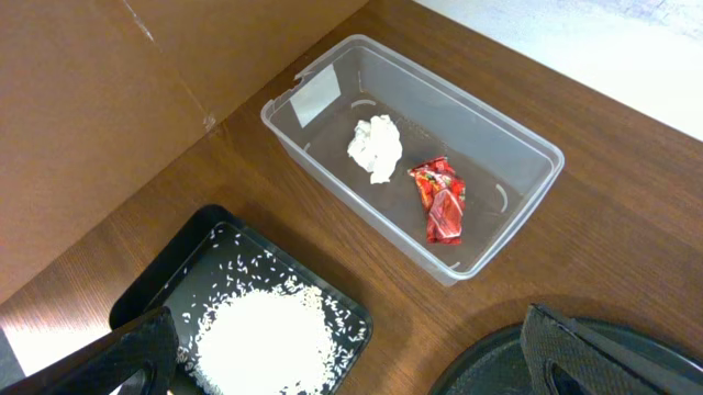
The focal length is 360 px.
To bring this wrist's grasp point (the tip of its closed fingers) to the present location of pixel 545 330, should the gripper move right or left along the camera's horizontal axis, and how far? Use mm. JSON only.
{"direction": "right", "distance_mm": 47}

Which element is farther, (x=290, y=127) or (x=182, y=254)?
(x=290, y=127)

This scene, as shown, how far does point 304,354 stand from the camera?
1.307 ft

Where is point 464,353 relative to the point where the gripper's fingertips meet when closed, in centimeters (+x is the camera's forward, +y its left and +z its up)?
(28.0, -11.8, -13.1)

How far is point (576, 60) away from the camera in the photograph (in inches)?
20.15

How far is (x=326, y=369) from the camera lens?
0.39 meters

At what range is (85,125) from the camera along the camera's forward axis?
1.364 feet

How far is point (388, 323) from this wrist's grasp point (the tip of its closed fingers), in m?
0.34

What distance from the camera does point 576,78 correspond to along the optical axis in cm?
53.0

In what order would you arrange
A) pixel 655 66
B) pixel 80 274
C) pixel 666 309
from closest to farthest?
pixel 666 309
pixel 655 66
pixel 80 274

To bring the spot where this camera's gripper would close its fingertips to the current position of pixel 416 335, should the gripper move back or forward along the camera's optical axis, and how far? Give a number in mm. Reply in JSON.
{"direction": "forward", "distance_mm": 305}

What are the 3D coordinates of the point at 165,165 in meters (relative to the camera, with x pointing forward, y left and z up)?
(0.538, 0.285, 0.051)

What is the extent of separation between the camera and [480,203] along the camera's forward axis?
0.46 metres

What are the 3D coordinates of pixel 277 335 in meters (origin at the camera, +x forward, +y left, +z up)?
(0.411, 0.088, -0.158)

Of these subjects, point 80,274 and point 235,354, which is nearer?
point 235,354

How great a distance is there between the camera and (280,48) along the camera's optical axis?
569 millimetres

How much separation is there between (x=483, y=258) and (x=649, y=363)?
0.28m

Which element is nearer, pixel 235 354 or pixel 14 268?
pixel 235 354

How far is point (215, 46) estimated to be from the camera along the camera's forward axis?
1.578 ft

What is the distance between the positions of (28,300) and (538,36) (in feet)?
2.65

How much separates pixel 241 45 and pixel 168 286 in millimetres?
346

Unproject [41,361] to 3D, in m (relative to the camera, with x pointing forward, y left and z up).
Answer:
(0.434, 0.384, -0.201)

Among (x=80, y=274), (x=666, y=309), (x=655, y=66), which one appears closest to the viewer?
(x=666, y=309)

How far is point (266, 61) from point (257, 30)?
0.06 meters

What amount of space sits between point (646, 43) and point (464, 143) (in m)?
0.25

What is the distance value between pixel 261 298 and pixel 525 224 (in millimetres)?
338

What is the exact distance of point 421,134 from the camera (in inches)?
20.37
